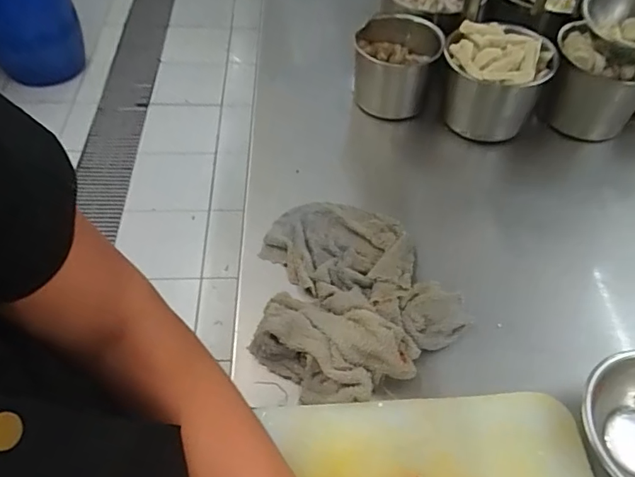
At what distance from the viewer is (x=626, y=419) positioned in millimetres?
459

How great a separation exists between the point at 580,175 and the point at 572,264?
0.554ft

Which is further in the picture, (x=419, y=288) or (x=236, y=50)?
(x=236, y=50)

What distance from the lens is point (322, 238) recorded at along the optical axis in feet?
2.028

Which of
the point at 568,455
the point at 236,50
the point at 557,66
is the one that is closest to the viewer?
the point at 568,455

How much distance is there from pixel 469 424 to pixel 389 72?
49.0cm

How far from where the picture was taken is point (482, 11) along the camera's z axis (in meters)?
0.814

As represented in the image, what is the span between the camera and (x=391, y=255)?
584mm

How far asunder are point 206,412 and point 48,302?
127mm

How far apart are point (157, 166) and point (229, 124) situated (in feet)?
1.077

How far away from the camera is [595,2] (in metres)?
0.729

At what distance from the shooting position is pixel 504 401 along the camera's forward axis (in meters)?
0.456

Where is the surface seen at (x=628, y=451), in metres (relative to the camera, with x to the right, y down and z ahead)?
(0.311, 0.212, 0.444)

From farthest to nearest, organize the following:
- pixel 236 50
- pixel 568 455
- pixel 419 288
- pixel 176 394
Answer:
pixel 236 50 > pixel 419 288 > pixel 568 455 > pixel 176 394

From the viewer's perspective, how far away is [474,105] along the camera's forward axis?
28.91 inches

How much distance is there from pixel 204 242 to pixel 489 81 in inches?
47.14

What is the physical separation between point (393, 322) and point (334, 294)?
0.084 m

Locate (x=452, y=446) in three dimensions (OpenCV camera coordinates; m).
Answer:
(0.130, 0.199, 0.438)

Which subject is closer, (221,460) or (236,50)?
(221,460)

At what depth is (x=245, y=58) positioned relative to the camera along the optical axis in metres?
2.163

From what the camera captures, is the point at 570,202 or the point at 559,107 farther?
the point at 559,107

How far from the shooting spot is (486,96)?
2.326 feet

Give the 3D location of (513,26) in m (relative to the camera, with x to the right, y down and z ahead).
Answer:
(0.292, -0.308, 0.746)
